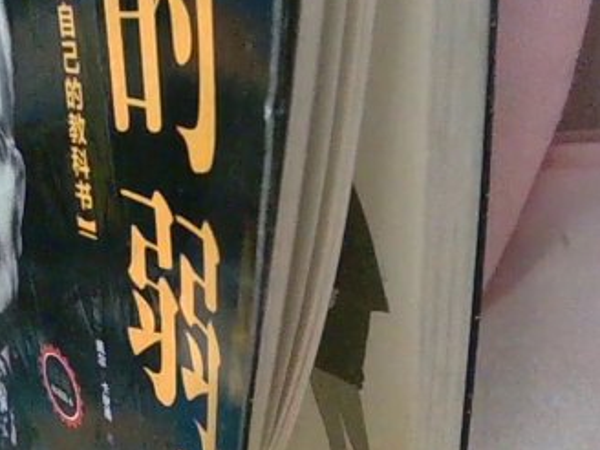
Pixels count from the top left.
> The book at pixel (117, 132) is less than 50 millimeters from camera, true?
No
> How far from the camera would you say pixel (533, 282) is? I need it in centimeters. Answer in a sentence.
Seen from the camera, pixel (533, 282) lies at a depth of 13.7 centimeters.
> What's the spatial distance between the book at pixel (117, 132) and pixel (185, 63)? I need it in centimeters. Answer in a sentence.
A straight line from the book at pixel (117, 132) to pixel (185, 63) would be 2.1 centimeters long.
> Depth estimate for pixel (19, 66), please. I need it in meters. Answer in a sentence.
The range from the camera to pixel (19, 66) is 0.125 meters.
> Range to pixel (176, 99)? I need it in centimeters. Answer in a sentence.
The camera is separated from pixel (176, 99) by 9.2 centimeters.
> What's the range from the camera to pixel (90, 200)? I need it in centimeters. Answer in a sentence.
Along the camera's viewing axis, pixel (90, 200) is 11.5 centimeters out.
